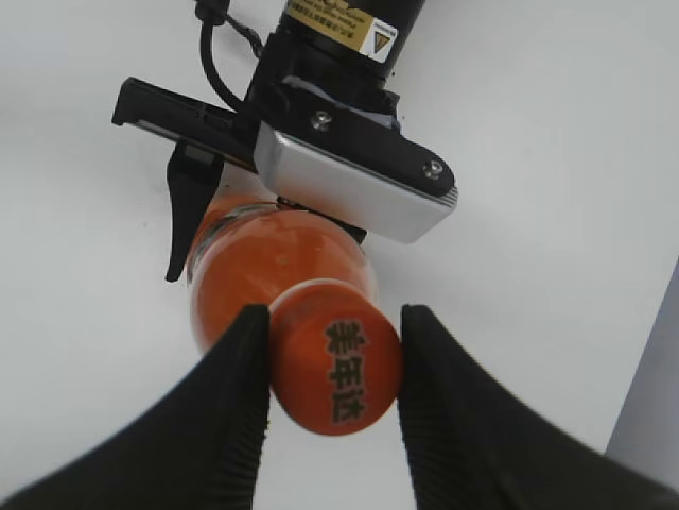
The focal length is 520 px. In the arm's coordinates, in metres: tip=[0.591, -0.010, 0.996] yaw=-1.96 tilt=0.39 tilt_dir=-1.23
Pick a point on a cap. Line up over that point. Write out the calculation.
Cap: pixel (333, 367)
Spot straight below the gripper: (337, 345)
Offset right in the image ≈ -0.007 m
Offset up in the image ≈ 0.003 m
Image right, in the arm's axes = (cos(yaw), sin(yaw)) = (cos(-1.96), sin(-1.96)) = (-0.379, -0.925)
Image up, in the arm's axes = (-sin(yaw), cos(yaw)) = (0.925, -0.379)
Move = offset right * image right + offset up * image up = -0.007 * (-0.379, -0.925) + 0.003 * (0.925, -0.379) = (0.005, 0.005) m
Goal = tip + move = (0.591, -0.010) + (0.005, 0.005) = (0.596, -0.005) m
Distance to move = sqrt(0.005^2 + 0.005^2) = 0.007 m
Lined up already (within 0.02 m)? 0.007 < 0.02, so yes
